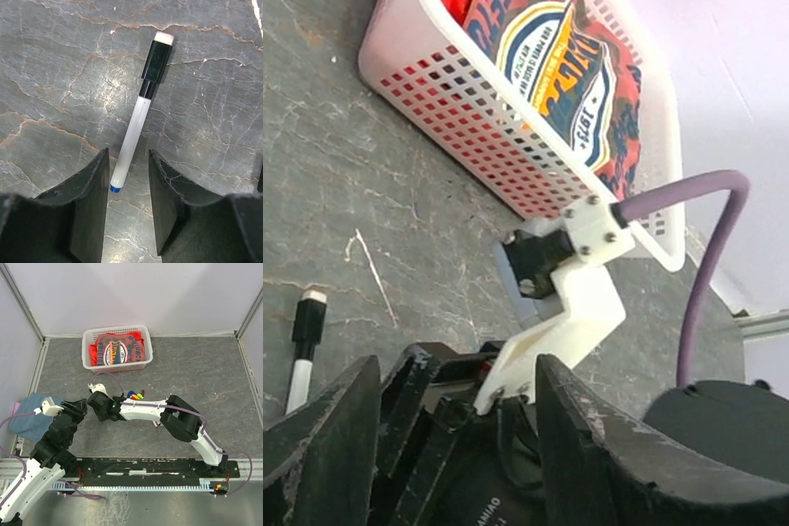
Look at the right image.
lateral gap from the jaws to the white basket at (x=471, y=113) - right: 9 mm
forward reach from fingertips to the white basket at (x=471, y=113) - 254 mm
